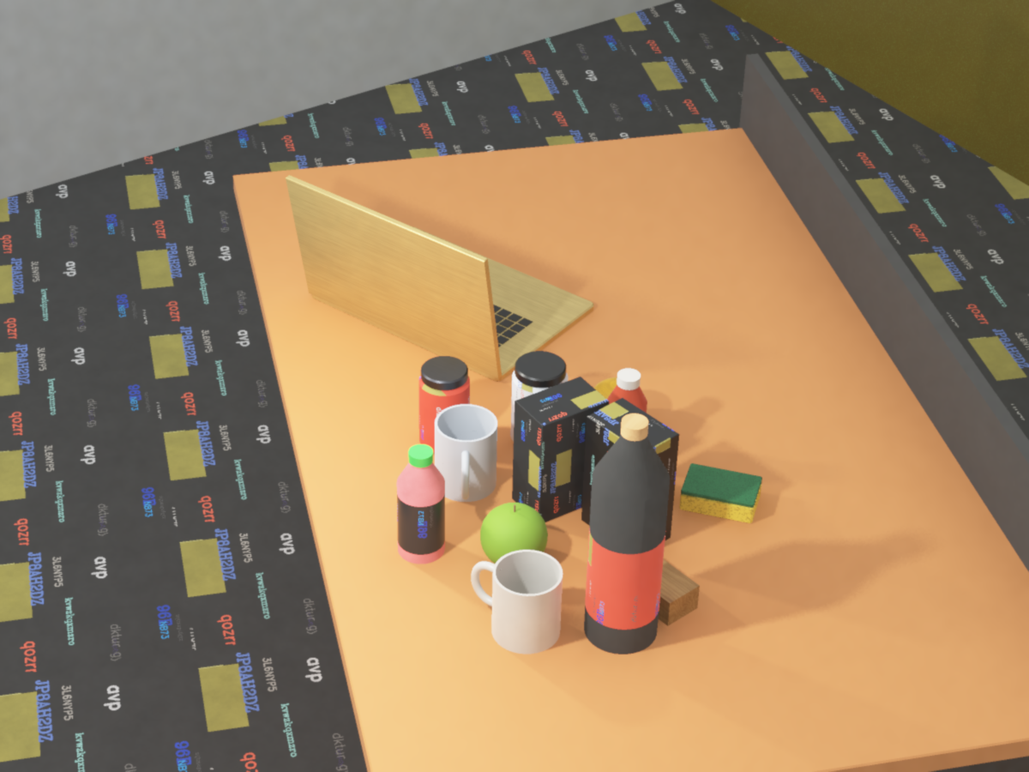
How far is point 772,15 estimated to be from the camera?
568.6 cm

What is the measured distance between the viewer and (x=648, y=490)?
7.582 feet

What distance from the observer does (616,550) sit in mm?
2354

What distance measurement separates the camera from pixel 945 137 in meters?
5.27

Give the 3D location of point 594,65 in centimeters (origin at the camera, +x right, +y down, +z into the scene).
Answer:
(21.5, -85.9, 554.9)

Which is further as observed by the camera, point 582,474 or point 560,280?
point 560,280

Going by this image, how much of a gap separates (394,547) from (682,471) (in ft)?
1.34

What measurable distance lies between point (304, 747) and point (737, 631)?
4.038ft

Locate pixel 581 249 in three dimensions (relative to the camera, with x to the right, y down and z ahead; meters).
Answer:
(0.103, -0.210, 3.173)

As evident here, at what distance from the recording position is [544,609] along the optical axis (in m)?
2.41

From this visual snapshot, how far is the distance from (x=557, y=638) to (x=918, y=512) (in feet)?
1.75

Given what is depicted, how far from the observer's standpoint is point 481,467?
2.64 m

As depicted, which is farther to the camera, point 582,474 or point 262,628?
point 262,628

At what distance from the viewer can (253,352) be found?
4.43m

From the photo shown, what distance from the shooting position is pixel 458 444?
8.584 feet

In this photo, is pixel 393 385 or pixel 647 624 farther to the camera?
pixel 393 385

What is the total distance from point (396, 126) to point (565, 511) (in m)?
2.75
